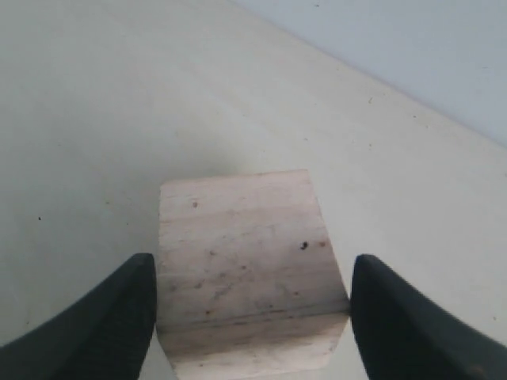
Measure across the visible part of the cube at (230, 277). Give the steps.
Real size ≈ 5.8 cm
Edge pixels: (157, 283), (338, 269)
Apparent size = √((338 - 157)² + (283 - 269)²) = 182 px
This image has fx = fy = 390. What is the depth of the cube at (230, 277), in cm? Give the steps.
Distance from the camera = focal length · real size / apparent size = 390 · 5.8 / 182 = 12.4 cm
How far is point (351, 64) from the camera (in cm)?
31.2
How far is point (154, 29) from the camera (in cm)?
34.8
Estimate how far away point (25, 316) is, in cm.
18.0
